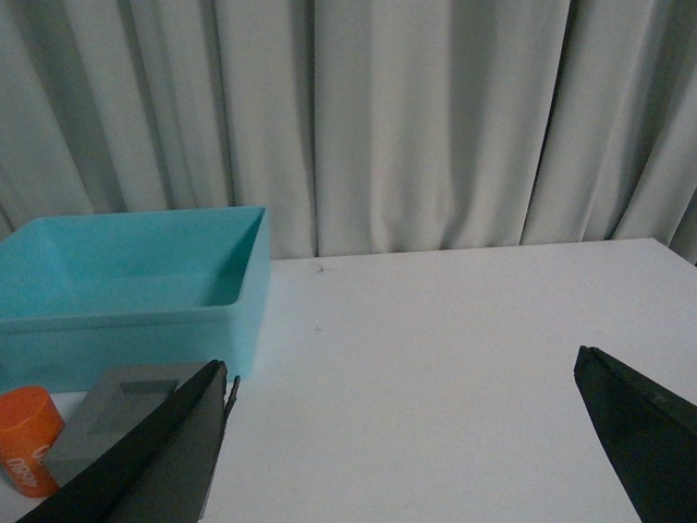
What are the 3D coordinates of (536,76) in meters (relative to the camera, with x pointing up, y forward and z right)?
(0.236, 0.534, 0.232)

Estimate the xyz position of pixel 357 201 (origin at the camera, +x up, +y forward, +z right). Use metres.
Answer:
(0.095, 0.631, 0.012)

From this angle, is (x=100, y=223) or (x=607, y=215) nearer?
(x=100, y=223)

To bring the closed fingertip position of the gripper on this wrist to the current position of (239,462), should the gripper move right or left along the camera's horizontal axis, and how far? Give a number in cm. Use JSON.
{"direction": "left", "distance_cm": 10.5}

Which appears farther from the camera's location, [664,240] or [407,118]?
[664,240]

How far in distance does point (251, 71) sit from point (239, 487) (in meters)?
0.452

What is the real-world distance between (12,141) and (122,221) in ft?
0.520

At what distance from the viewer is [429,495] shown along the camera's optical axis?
13.72 inches

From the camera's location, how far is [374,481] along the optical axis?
0.361m

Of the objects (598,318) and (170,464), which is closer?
(170,464)

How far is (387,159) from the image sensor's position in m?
0.607

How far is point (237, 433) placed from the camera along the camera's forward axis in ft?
1.330

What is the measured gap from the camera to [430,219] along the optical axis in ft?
2.200

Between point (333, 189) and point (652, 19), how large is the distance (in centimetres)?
44.8

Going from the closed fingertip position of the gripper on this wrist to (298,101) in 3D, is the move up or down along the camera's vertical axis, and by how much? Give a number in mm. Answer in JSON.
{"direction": "up", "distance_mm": 237}

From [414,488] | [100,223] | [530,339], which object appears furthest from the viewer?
[100,223]

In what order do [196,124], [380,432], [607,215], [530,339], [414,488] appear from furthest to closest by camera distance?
[607,215] > [196,124] > [530,339] > [380,432] > [414,488]

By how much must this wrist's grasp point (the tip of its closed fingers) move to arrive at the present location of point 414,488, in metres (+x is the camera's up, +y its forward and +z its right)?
(-0.160, 0.254, 0.046)

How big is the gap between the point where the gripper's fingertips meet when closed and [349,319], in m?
0.449

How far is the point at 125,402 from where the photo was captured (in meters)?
0.356

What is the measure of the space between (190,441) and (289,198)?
56.9 centimetres

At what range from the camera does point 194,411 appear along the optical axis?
0.268 ft

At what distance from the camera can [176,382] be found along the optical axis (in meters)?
0.356

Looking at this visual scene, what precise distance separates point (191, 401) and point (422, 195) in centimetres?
59.5

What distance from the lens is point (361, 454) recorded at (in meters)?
0.382

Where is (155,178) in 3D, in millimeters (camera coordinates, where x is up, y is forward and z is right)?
(122, 595, -267)

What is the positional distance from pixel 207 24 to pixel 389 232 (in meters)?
0.371
